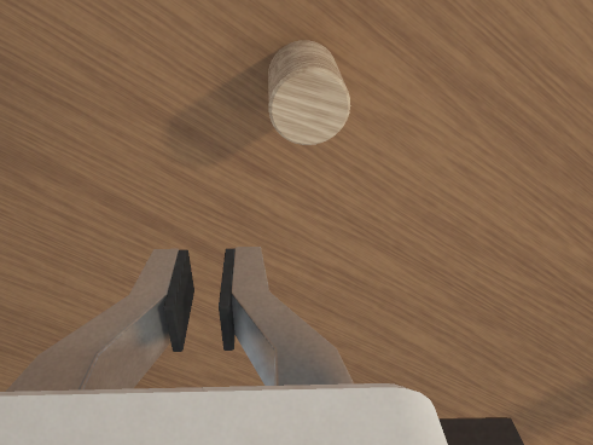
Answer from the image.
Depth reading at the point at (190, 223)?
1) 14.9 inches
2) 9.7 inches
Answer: 2) 9.7 inches
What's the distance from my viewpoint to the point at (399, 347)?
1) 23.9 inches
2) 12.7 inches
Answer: 2) 12.7 inches
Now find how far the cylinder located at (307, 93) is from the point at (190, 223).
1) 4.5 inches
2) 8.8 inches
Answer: 1) 4.5 inches
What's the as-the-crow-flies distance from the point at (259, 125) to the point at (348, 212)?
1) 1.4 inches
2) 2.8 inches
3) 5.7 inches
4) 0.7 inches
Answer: 2) 2.8 inches
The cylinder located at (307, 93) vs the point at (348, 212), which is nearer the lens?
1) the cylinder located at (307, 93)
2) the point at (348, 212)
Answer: 1) the cylinder located at (307, 93)
